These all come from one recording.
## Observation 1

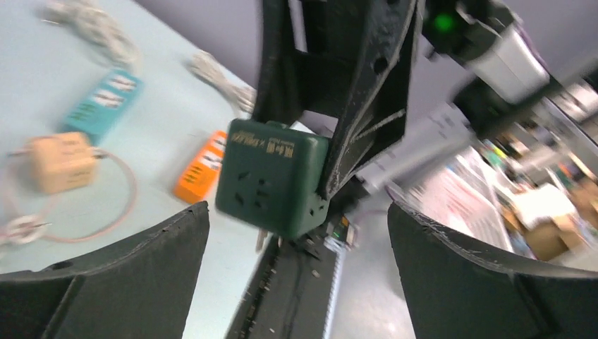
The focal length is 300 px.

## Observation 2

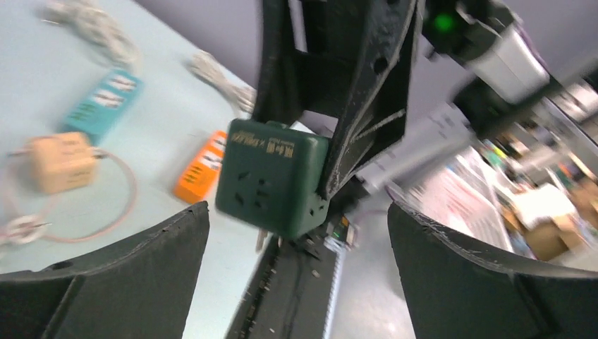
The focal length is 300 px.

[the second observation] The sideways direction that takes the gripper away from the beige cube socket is right.
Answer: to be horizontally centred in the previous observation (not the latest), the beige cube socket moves right.
